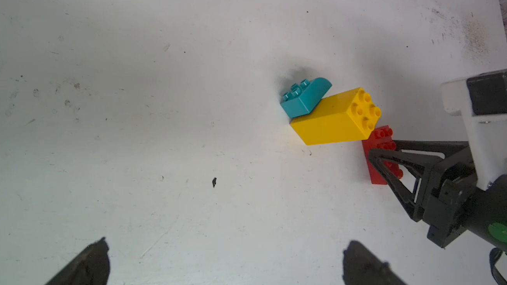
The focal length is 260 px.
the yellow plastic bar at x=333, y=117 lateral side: Right
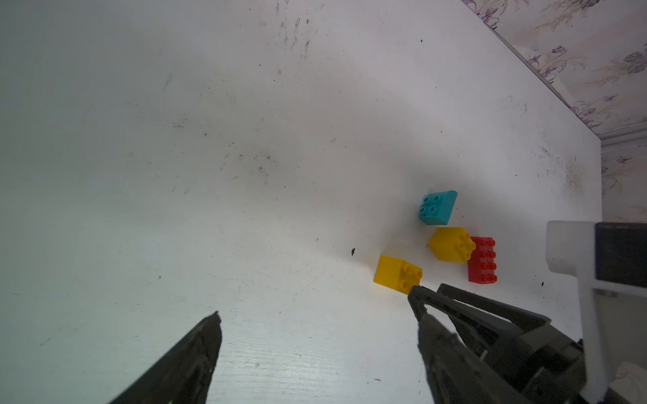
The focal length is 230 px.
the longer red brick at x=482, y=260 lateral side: Right
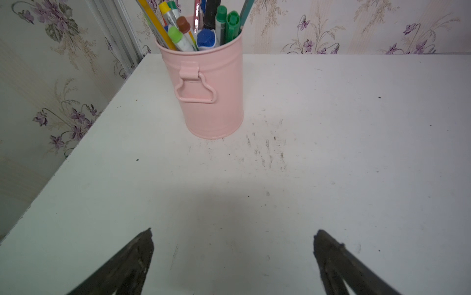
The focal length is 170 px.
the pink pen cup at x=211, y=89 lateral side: Left
